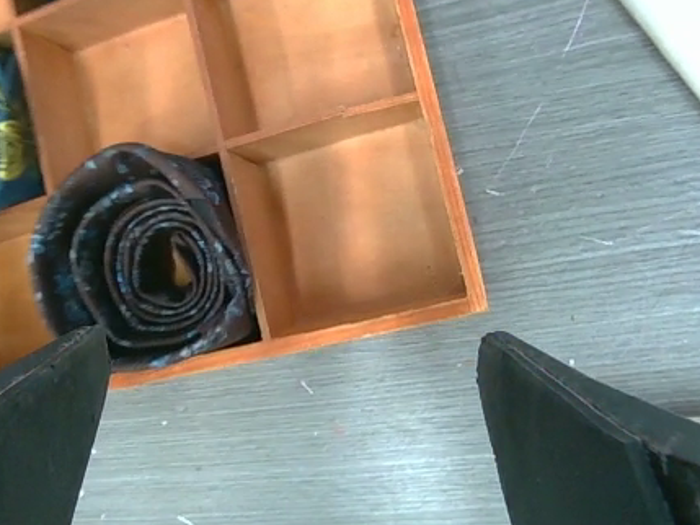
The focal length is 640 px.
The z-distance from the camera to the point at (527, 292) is 28.9 cm.
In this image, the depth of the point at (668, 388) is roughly 27.9 cm.
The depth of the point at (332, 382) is 30.4 cm.
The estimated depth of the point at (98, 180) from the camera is 25.3 cm.
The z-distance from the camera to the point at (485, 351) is 14.6 cm.
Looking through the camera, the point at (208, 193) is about 25.4 cm away.
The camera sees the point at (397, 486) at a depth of 29.8 cm.
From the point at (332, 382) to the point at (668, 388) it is 14.4 cm.
